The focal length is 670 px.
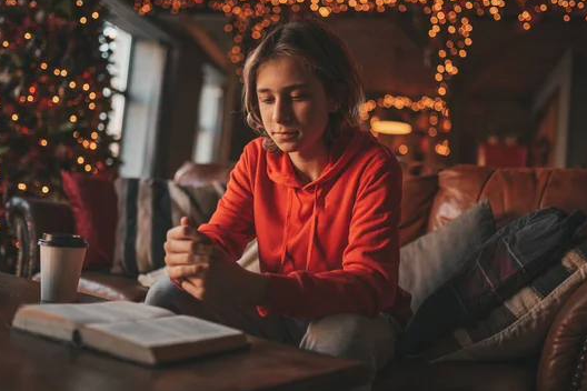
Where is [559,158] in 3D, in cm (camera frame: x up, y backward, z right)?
(51, -922, 366)

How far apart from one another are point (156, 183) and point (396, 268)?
5.50 feet

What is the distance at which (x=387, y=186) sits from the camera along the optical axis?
4.82ft

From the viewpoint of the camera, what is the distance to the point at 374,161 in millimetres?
1509

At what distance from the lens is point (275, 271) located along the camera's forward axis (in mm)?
1603

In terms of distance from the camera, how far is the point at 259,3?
237 inches

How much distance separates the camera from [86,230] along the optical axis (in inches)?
109

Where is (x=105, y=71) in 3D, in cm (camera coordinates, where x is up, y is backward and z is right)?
(78, -422, -119)

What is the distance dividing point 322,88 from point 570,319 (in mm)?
762

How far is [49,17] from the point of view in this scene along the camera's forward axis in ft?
12.6

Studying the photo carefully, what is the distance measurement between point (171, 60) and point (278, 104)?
5972 mm

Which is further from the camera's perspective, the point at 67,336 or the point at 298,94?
the point at 298,94

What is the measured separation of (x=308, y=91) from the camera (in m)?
1.47

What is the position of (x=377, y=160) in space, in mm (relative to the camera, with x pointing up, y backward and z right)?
(79, -1508, 189)

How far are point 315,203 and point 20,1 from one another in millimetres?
3000

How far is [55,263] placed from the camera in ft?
4.28

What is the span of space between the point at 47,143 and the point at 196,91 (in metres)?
4.10

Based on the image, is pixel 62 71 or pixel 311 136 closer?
pixel 311 136

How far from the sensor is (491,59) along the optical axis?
30.1 feet

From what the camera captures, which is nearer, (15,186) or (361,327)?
(361,327)

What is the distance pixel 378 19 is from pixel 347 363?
21.1 ft

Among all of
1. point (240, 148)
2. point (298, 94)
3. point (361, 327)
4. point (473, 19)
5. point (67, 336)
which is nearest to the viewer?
point (67, 336)

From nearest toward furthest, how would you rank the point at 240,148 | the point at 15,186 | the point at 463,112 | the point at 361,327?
the point at 361,327 → the point at 15,186 → the point at 240,148 → the point at 463,112
